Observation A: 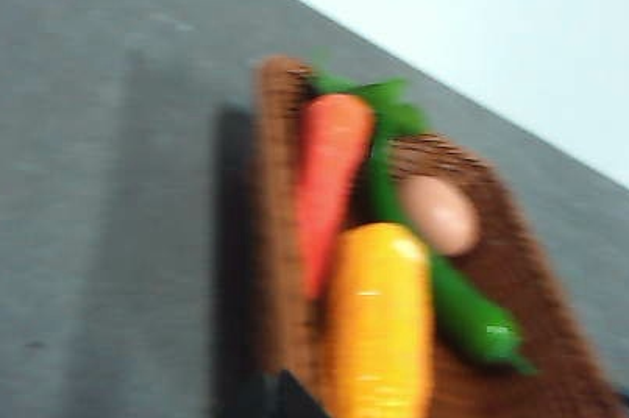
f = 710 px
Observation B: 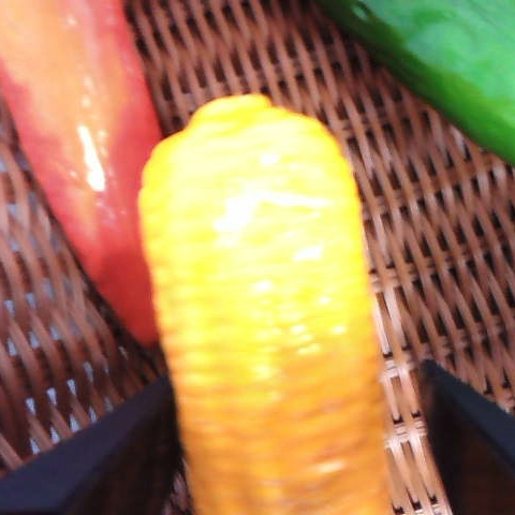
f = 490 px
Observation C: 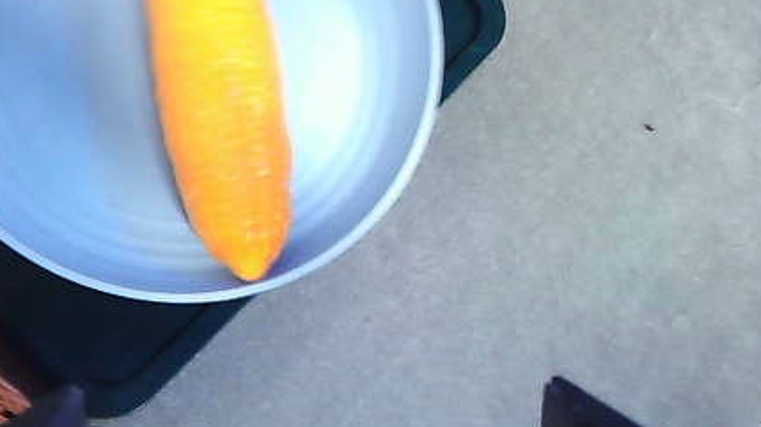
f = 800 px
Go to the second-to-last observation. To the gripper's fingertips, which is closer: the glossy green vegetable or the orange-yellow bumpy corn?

the orange-yellow bumpy corn

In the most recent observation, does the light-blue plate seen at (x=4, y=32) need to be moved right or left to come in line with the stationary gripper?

right

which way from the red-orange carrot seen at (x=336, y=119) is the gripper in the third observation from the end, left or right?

left

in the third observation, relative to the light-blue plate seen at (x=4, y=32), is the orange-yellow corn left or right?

right

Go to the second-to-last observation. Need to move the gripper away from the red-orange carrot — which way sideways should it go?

right

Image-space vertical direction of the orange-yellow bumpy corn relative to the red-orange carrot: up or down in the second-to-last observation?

down

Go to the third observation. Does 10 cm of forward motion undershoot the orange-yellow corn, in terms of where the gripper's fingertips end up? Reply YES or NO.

YES

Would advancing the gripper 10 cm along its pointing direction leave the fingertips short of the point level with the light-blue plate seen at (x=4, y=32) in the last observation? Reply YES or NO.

YES

